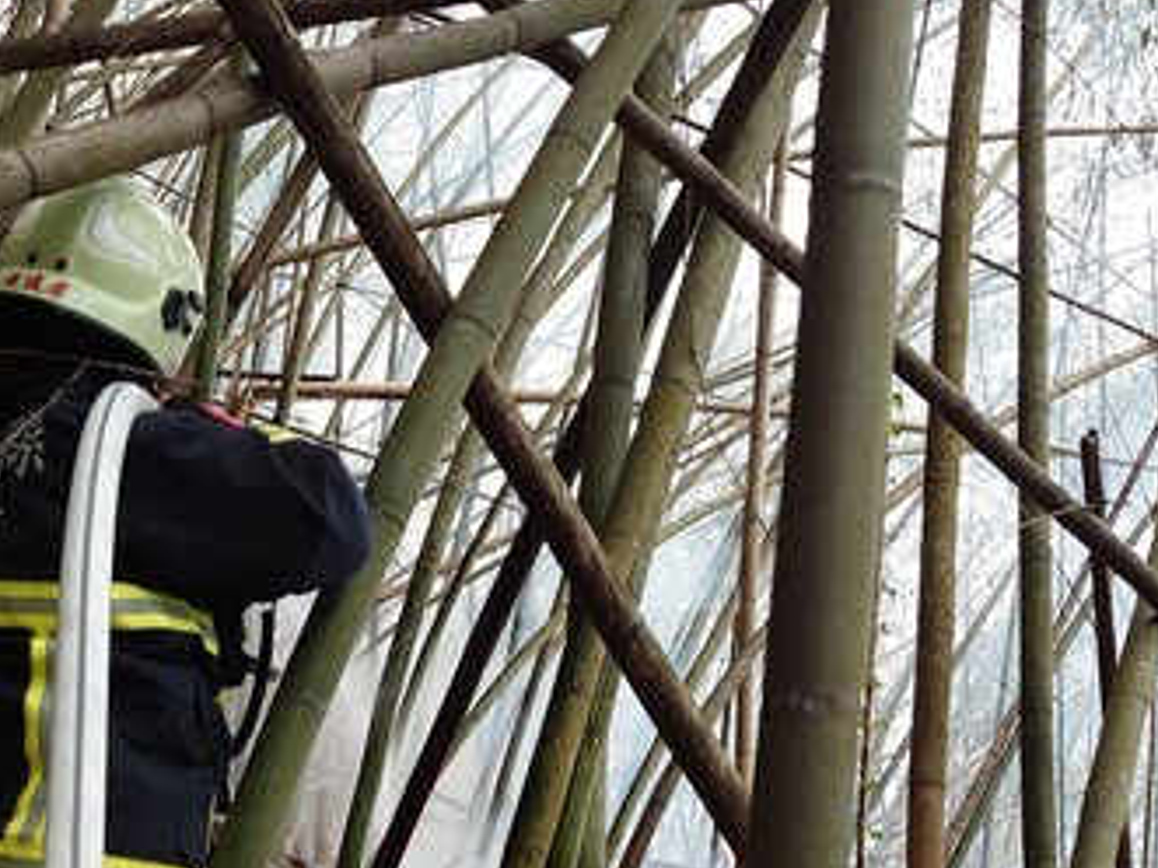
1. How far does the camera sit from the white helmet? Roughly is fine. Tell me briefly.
12 ft.
